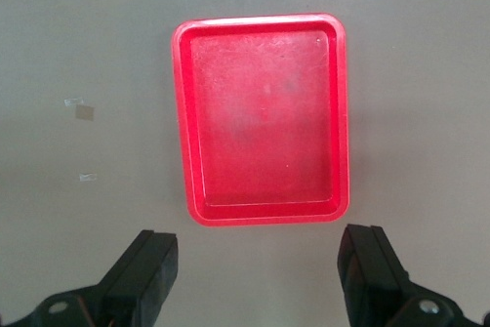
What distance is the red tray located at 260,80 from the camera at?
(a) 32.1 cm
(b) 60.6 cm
b
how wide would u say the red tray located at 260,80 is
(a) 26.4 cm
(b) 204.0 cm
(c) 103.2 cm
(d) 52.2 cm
a
